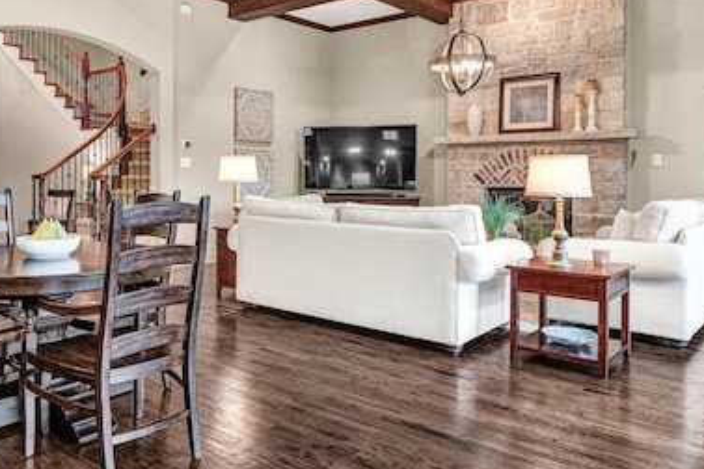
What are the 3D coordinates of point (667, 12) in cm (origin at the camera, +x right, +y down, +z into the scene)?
(311, -223, 661)

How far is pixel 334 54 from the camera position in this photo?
901cm

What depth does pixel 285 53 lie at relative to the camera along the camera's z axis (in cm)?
825

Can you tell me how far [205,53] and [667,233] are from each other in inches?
197

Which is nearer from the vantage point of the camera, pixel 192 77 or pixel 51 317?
pixel 51 317

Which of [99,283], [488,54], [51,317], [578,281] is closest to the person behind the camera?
[99,283]

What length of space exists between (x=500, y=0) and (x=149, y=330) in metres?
6.45

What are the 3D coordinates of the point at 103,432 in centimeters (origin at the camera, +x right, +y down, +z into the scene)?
(-85, 68, 214)

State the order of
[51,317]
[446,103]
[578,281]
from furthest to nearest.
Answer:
1. [446,103]
2. [578,281]
3. [51,317]

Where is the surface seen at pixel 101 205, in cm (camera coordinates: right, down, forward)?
(-300, -34, 730)

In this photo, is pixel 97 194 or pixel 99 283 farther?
pixel 97 194

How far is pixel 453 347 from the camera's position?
396 centimetres

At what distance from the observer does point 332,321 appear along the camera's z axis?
14.8ft

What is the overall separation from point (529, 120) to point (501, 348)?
389 cm

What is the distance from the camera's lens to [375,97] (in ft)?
28.5

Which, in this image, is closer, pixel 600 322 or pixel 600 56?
pixel 600 322

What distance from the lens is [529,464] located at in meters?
2.59

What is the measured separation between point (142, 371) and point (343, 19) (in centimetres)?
714

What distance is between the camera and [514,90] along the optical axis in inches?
292

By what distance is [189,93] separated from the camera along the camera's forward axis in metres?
6.85

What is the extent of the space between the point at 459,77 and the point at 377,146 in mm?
2091

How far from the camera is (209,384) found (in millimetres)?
3287

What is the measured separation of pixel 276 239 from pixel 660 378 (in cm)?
250
